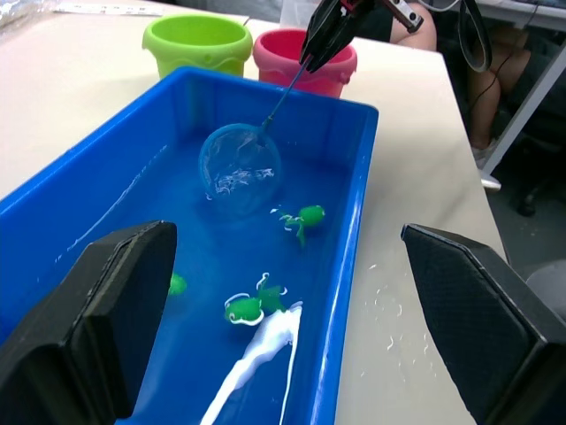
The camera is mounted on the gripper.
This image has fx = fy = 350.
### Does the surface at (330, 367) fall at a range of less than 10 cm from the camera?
No

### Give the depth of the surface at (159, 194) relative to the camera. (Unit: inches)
That's 11.1 in.

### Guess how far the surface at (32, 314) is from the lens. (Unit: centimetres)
Roughly 5.6 cm from the viewpoint.

